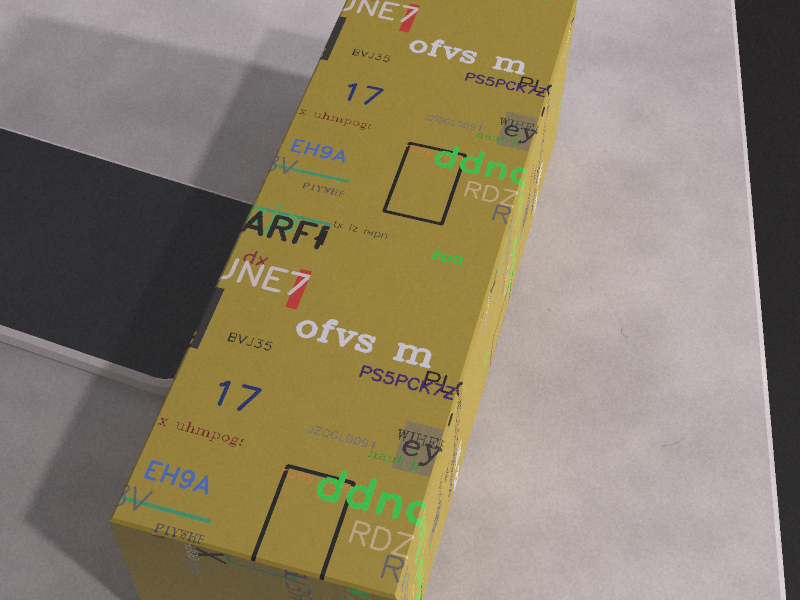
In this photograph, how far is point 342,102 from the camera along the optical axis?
1.193 feet

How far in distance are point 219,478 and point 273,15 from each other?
0.778ft

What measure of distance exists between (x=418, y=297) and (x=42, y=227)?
14.8 cm

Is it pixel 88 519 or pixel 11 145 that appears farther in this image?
pixel 11 145

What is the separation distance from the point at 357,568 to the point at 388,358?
56 millimetres

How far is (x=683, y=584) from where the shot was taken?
1.143ft

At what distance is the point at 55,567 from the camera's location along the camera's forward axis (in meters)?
0.350

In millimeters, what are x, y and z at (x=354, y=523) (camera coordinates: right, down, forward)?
(-10, 51, 288)

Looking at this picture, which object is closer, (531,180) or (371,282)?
(371,282)

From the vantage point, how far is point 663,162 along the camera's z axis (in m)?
0.437

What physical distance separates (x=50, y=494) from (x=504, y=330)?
5.69 inches

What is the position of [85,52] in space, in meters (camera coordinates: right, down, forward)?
(-0.116, -0.091, 0.466)

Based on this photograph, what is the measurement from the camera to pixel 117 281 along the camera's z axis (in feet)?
1.300

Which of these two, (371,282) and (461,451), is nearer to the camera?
(371,282)

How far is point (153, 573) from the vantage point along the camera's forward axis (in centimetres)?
30.8

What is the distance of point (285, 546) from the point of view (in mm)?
284

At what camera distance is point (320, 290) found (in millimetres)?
325

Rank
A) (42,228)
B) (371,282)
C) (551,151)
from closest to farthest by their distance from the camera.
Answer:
(371,282), (42,228), (551,151)

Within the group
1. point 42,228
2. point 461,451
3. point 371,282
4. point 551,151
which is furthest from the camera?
point 551,151

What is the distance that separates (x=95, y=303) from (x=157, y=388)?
0.036 m

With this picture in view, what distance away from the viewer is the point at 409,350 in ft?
1.033

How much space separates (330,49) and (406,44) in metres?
0.023

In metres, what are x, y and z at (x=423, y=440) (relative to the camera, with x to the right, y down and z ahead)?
(0.006, 0.033, 0.300)
